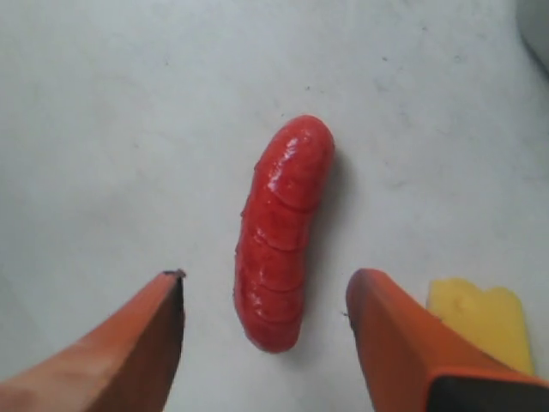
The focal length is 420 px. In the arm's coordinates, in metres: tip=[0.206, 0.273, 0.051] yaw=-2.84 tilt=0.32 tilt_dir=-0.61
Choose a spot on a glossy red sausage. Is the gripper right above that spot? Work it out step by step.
Glossy red sausage: pixel (292, 169)
Going straight down, the gripper lands at: (288, 267)
Gap right in the picture ≈ 0.001 m
Gap up in the picture ≈ 0.035 m
Picture right, in the arm's axes = (cos(yaw), sin(yaw)) = (cos(-2.84), sin(-2.84)) = (-0.955, -0.297)
Picture up, in the arm's axes = (-sin(yaw), cos(yaw)) = (0.297, -0.955)
Move = gap right × picture right + gap up × picture up = 0.001 × (-0.955, -0.297) + 0.035 × (0.297, -0.955) = (0.009, -0.034) m
New position = tip + move = (0.206, 0.273) + (0.009, -0.034) = (0.215, 0.239) m
Distance to move = √(0.009² + (-0.034)²) = 0.035 m
Lined up (within 0.02 m)? 0.035 ≥ 0.02, so no
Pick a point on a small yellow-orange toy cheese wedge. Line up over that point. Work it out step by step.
Small yellow-orange toy cheese wedge: pixel (486, 318)
Going straight down, the gripper lands at: (288, 267)
Gap right in the picture ≈ 0.072 m
Gap up in the picture ≈ -0.018 m
Picture right, in the arm's axes = (cos(yaw), sin(yaw)) = (cos(-2.84), sin(-2.84)) = (-0.955, -0.297)
Picture up, in the arm's axes = (-sin(yaw), cos(yaw)) = (0.297, -0.955)
Move = gap right × picture right + gap up × picture up = 0.072 × (-0.955, -0.297) + (-0.018) × (0.297, -0.955) = (-0.074, -0.004) m
New position = tip + move = (0.206, 0.273) + (-0.074, -0.004) = (0.132, 0.269) m
Distance to move = √((-0.074)² + (-0.004)²) = 0.074 m
Lined up already (within 0.02 m)? 0.074 ≥ 0.02, so no
